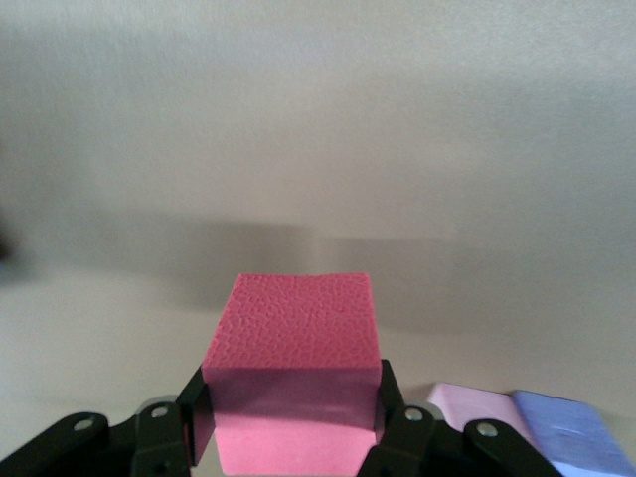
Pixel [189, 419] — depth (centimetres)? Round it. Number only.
12
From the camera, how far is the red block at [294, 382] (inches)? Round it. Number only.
5
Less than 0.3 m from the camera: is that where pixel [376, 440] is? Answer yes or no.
yes
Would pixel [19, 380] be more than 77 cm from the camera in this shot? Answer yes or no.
no
